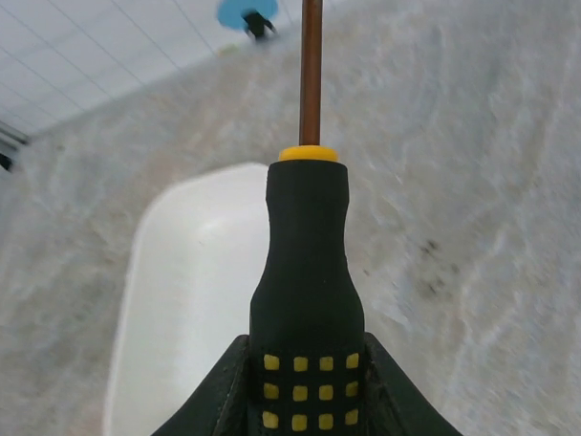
So how far away from us is the surface at x=54, y=386 in this picture? Report lengths in centimetres.
approximately 42.8 cm
Is the surface at x=125, y=291 nearer the camera than the screwdriver at x=307, y=266 is? Answer yes or no.
no
Quick one: the surface at x=155, y=10 nearer the lens than the surface at x=549, y=158? Answer yes or no.
no
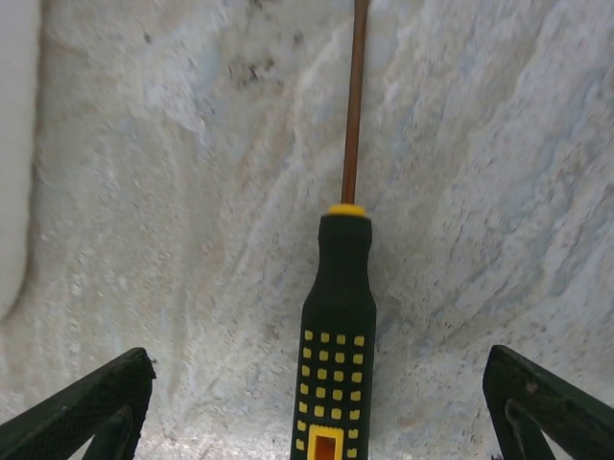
So how far away from us is the surface at x=7, y=130 in this picture? Report lengths in centimetres.
approximately 15.6 cm
Is the screwdriver at x=338, y=316 nearer the camera than the surface at x=7, y=352 is? Answer yes or no.
yes
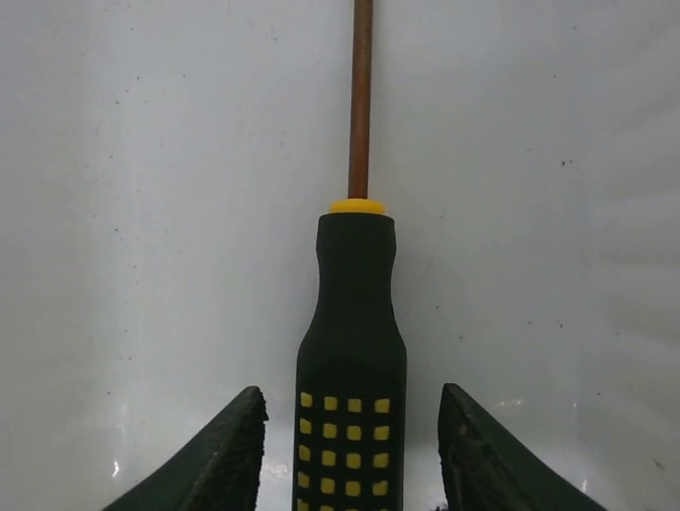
So how far away from us is the white bin at x=148, y=213 in this picture? Report lengths in centimetres.
approximately 12.2 cm
Is the screwdriver at x=352, y=330 nearer the camera than the surface at x=295, y=42 is? Answer yes or no.
yes
